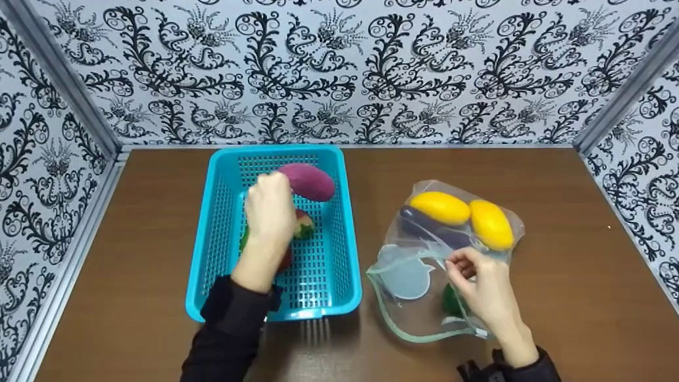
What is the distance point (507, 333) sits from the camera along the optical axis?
16.16 inches

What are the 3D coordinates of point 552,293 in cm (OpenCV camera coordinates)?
(40.2, 19.4, 66.2)

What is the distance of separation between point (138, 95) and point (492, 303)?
2.586 ft

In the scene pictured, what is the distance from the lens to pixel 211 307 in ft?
1.223

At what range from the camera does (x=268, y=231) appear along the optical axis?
392 mm

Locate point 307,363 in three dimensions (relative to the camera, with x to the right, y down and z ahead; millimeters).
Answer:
(-52, 283, 549)

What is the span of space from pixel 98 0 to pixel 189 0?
15.9 centimetres

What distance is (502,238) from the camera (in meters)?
0.666

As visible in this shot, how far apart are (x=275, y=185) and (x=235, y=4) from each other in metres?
0.376

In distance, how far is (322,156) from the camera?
71.5 centimetres

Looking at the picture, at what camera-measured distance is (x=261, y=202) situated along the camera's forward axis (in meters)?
0.402

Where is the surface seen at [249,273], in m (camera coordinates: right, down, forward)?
(-0.102, 0.093, 0.381)

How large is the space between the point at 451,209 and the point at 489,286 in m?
0.286

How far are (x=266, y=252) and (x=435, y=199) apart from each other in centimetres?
42.6

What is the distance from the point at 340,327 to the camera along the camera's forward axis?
0.588 meters

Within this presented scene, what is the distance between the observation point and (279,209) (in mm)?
402

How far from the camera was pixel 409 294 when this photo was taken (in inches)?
24.22
